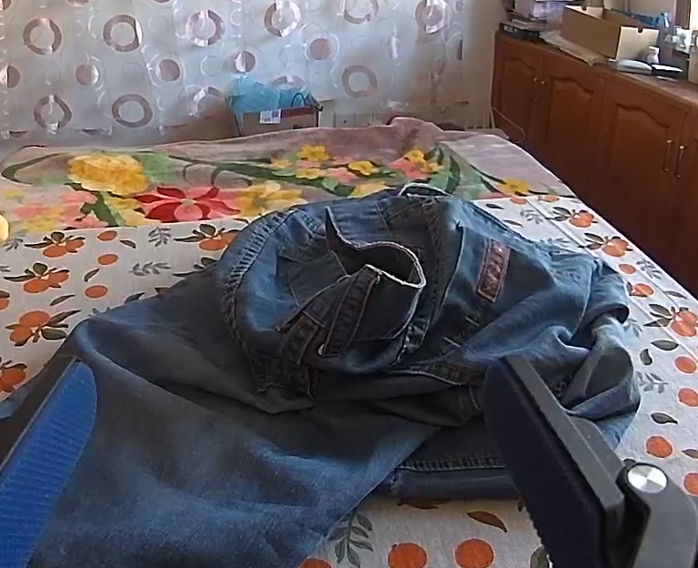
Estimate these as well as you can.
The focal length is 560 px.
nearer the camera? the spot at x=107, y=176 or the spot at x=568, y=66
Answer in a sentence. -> For the spot at x=107, y=176 versus the spot at x=568, y=66, closer to the camera is the spot at x=107, y=176.
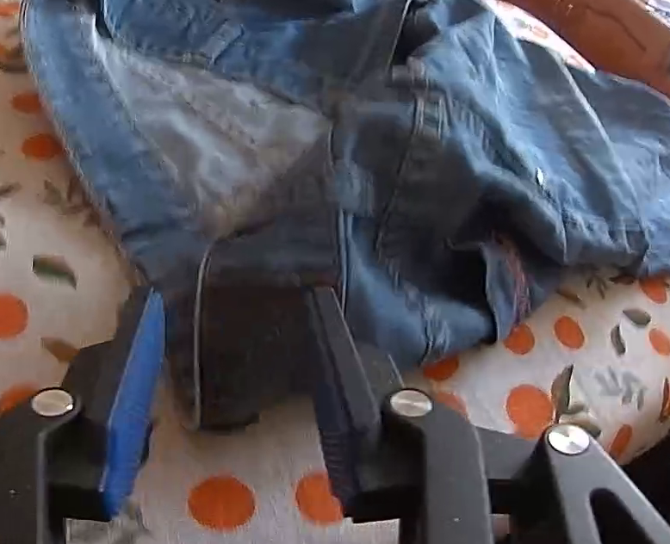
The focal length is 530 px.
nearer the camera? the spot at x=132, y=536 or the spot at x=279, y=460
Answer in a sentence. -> For the spot at x=132, y=536 versus the spot at x=279, y=460, closer to the camera is the spot at x=132, y=536.
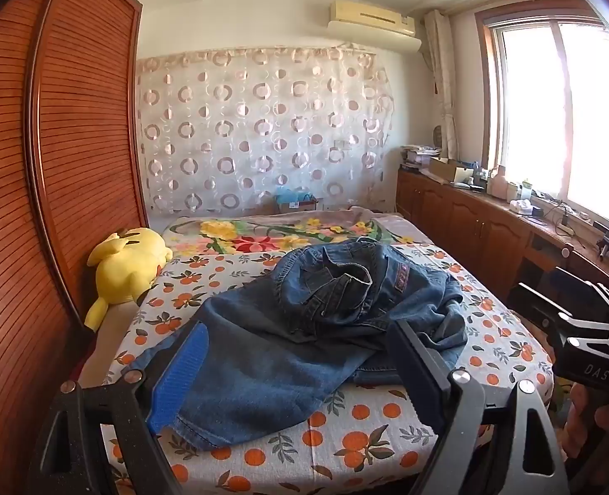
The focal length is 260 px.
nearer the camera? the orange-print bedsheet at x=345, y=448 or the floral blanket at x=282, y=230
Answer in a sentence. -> For the orange-print bedsheet at x=345, y=448 versus the floral blanket at x=282, y=230, closer to the camera is the orange-print bedsheet.
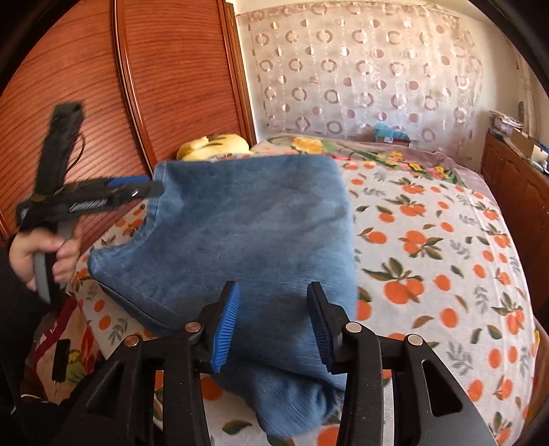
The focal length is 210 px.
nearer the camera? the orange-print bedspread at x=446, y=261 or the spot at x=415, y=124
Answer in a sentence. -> For the orange-print bedspread at x=446, y=261 versus the spot at x=415, y=124, closer to the camera is the orange-print bedspread at x=446, y=261.
